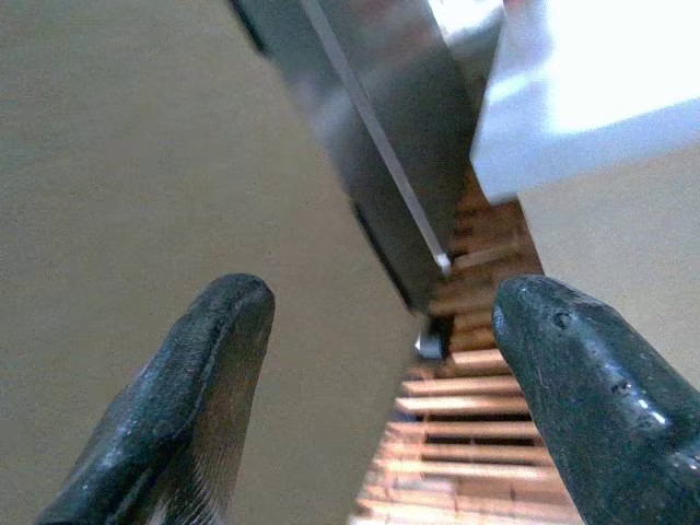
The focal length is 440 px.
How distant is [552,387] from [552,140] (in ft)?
0.938

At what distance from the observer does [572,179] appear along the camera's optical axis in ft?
1.087

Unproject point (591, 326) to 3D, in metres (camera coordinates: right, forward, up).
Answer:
(0.038, 0.070, -0.011)

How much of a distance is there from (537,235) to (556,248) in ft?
0.070

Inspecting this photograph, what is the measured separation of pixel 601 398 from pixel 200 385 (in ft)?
0.189

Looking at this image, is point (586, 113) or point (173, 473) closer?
point (173, 473)

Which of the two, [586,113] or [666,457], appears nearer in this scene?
[666,457]

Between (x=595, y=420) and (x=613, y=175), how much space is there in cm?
30.7

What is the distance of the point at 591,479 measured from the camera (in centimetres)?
6.8

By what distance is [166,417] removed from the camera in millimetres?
58

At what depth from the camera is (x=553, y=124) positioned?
340 millimetres

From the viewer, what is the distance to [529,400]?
87 millimetres

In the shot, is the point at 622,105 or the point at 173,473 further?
the point at 622,105

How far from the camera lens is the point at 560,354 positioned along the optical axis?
0.074 m

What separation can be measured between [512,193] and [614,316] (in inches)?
11.72

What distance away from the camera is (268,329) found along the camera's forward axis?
0.103 m

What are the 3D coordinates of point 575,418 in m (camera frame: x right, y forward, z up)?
(0.036, 0.070, -0.026)

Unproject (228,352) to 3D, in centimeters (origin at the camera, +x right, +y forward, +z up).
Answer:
(-2.0, 7.2, -1.6)

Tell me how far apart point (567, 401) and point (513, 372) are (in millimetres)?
22

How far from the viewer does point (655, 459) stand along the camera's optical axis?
0.056 metres

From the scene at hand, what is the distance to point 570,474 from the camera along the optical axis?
7.4 cm
